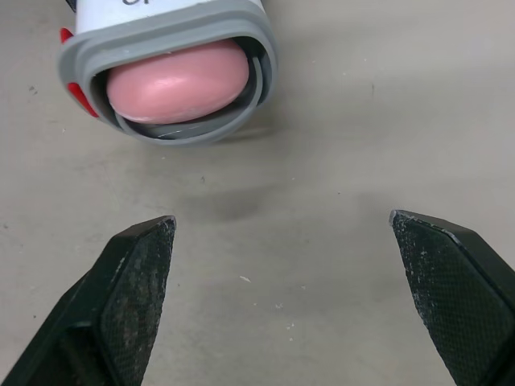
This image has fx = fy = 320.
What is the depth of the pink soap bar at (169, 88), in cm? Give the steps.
Actual span ≈ 4.4 cm
Edges: (110, 102), (248, 70)
Span in the image = √((248 − 110)² + (102 − 70)²) = 142 px
Distance from the camera = focal length × actual span / span in the image = 320 × 4.4 / 142 = 9.9 cm
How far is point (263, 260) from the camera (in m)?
0.125
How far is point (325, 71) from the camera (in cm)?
14.2
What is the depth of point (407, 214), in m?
0.095
